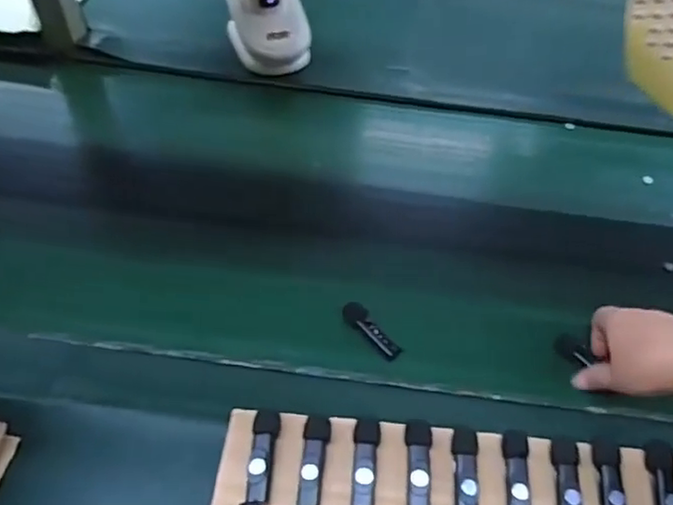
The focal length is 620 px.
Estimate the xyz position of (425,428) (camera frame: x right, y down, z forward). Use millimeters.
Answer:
(63, 124, 422)

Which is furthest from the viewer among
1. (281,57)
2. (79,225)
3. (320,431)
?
(281,57)

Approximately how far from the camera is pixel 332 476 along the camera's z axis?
1.334 ft

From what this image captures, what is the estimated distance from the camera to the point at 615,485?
1.307 ft

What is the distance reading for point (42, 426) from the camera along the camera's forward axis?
480 mm

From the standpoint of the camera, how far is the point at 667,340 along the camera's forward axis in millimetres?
405

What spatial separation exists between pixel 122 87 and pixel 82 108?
0.06 m

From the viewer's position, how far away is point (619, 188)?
690 millimetres

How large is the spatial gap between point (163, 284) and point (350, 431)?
0.36m

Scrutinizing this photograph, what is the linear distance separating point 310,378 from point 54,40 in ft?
1.77

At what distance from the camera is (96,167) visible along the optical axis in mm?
790

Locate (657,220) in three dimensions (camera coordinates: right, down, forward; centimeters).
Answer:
(34.6, -3.4, 64.7)

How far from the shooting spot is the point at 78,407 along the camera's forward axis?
0.49 m

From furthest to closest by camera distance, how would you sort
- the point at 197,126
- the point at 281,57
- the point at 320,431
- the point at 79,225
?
the point at 197,126, the point at 281,57, the point at 79,225, the point at 320,431

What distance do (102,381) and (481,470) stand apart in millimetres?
310

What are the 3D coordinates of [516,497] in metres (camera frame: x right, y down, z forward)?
(0.120, 0.162, 0.394)

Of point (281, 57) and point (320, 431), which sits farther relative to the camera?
point (281, 57)

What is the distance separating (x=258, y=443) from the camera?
41.4 centimetres

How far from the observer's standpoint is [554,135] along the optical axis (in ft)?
2.47

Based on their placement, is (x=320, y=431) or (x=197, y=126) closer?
(x=320, y=431)

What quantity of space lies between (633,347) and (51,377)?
0.45 metres

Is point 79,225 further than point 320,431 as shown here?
Yes

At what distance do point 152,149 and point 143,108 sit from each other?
5.9 cm
